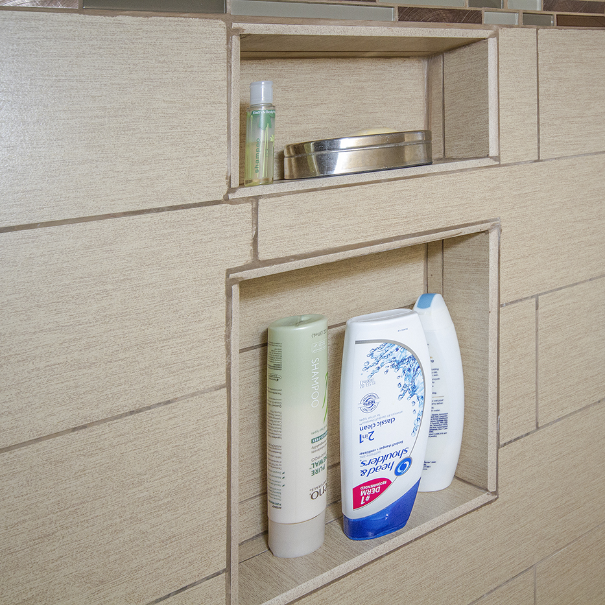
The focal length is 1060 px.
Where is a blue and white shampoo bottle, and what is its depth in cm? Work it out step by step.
Location: (381, 419)
Endpoints: (374, 536), (388, 310)
Apparent size = √((388 - 374)² + (536 - 310)²) = 226 px
Physical size ≈ 21.3 cm
Distance from the camera = focal length · physical size / apparent size = 1060 · 21.3 / 226 = 99.9 cm
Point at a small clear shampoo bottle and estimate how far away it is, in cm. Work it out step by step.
Location: (260, 135)
Endpoints: (257, 185), (264, 80)
Apparent size = √((264 - 257)² + (185 - 80)²) = 105 px
Physical size ≈ 8.9 cm
Distance from the camera = focal length · physical size / apparent size = 1060 · 8.9 / 105 = 89.8 cm
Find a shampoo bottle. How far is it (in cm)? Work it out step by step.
Location: (296, 433)
Endpoints: (294, 555), (297, 315)
Apparent size = √((297 - 294)² + (555 - 315)²) = 240 px
Physical size ≈ 21.6 cm
Distance from the camera = focal length · physical size / apparent size = 1060 · 21.6 / 240 = 95.4 cm
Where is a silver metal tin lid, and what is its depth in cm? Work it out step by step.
Location: (358, 154)
Endpoints: (283, 163), (430, 144)
Apparent size = √((430 - 283)² + (163 - 144)²) = 148 px
Physical size ≈ 13.3 cm
Distance from the camera = focal length · physical size / apparent size = 1060 · 13.3 / 148 = 95.3 cm
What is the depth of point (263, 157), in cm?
90.7
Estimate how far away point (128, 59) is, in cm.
80.5
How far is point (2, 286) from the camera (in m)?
0.768
